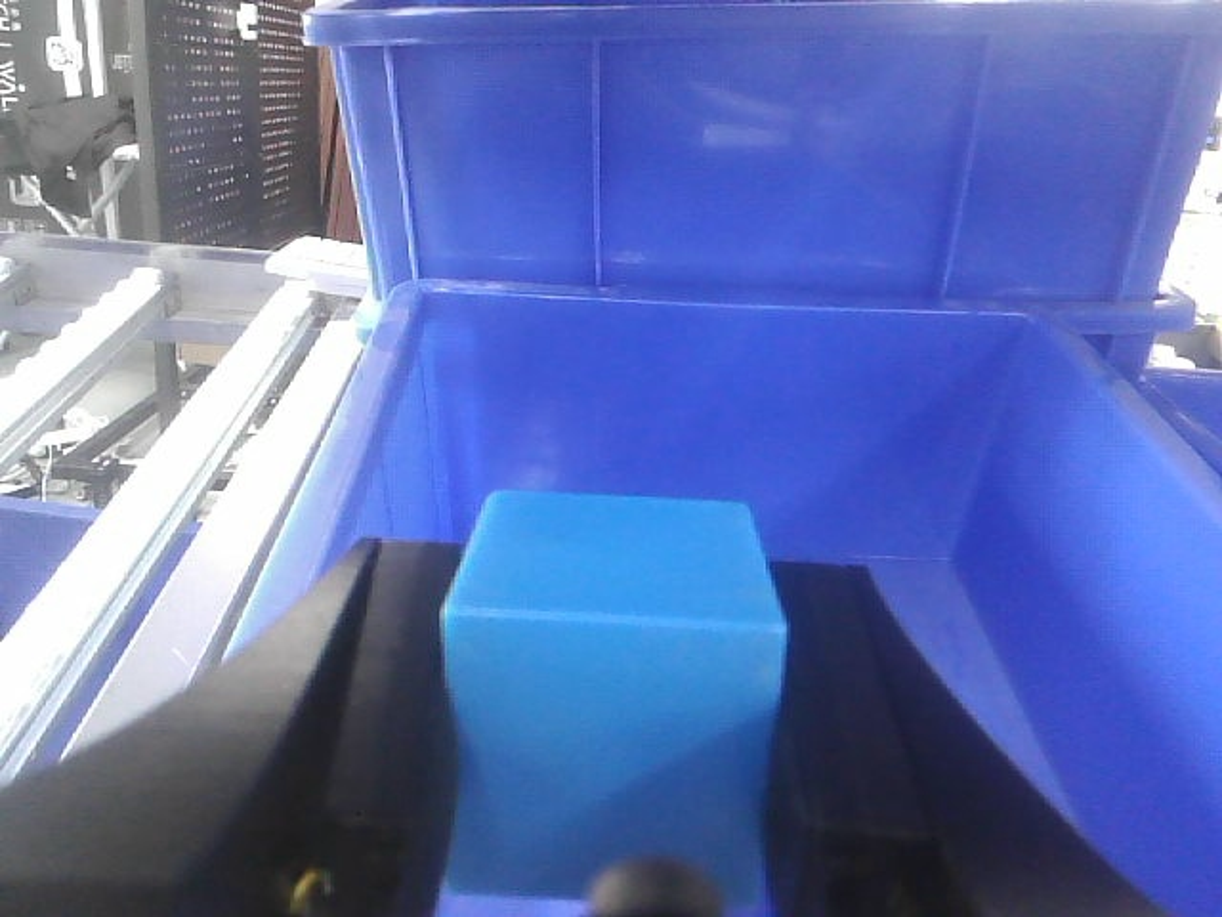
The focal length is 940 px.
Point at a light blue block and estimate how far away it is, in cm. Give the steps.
Position in the image: (611, 709)
Opposite edges: (598, 870), (624, 497)
Apparent size = √((624 − 598)² + (870 − 497)²) = 374 px
True size ≈ 4.1 cm
Depth = focal length × true size ÷ apparent size = 940 × 4.1 ÷ 374 = 10.3 cm
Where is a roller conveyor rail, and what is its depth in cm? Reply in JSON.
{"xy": [172, 440], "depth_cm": 68.3}
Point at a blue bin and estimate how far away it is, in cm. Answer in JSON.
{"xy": [1070, 499], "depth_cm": 43.6}
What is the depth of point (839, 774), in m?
0.078
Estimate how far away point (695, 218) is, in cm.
48.6
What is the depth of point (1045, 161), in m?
0.471
